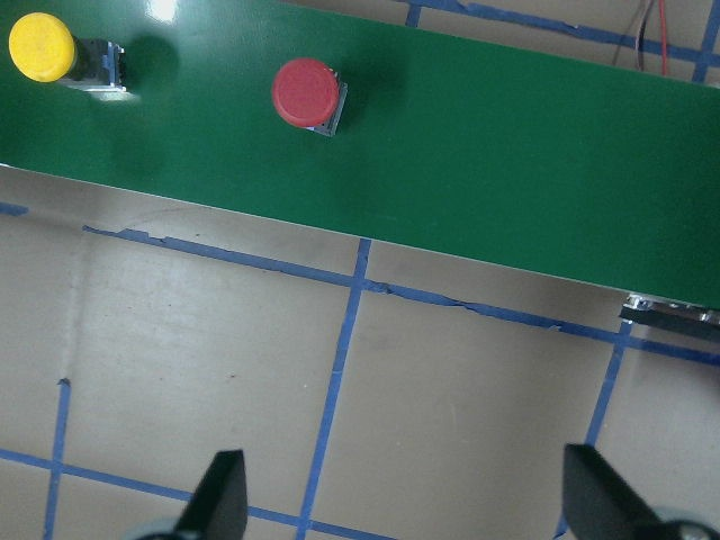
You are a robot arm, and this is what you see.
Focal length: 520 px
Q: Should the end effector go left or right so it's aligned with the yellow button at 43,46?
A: Left.
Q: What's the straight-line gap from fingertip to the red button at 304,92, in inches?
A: Approx. 9 inches.
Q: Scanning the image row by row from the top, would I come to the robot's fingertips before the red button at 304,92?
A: No.
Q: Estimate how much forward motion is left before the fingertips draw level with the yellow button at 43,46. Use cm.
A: Approx. 17 centimetres.
